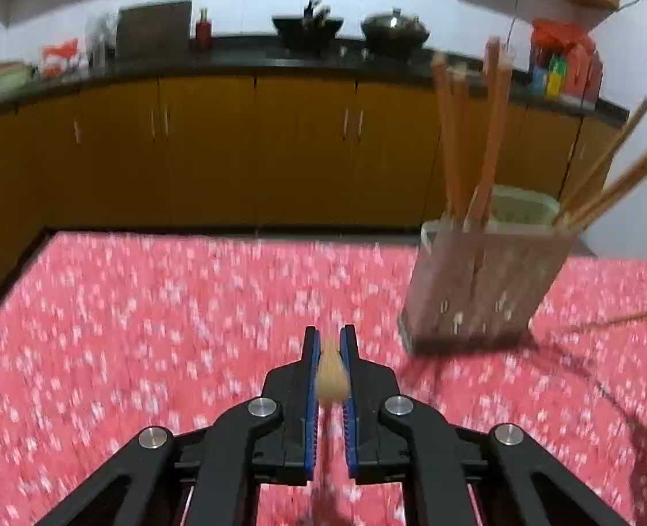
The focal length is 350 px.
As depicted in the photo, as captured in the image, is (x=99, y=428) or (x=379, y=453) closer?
(x=379, y=453)

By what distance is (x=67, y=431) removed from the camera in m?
0.204

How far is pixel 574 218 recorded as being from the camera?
0.231 metres

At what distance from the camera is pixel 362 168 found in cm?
140.3

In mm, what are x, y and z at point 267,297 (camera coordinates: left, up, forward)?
(57, -35, 357)

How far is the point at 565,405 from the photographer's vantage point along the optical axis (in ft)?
0.848

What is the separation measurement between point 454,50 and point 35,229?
7.765 ft

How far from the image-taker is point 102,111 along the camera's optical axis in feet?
3.660

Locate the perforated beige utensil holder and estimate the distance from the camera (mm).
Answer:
(480,289), 266 mm

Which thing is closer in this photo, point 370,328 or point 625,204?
point 370,328

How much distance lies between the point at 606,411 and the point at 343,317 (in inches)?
11.61

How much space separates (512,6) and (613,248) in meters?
1.510

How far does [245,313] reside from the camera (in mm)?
337

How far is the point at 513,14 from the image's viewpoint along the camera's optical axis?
4.759 ft

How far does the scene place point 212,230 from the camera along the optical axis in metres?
1.529

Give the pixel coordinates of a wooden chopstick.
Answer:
[331, 374]

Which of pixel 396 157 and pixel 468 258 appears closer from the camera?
pixel 468 258

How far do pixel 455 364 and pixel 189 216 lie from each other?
54.44 inches

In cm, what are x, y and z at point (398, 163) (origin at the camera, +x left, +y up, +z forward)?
(-30.8, 40.8, 140.3)
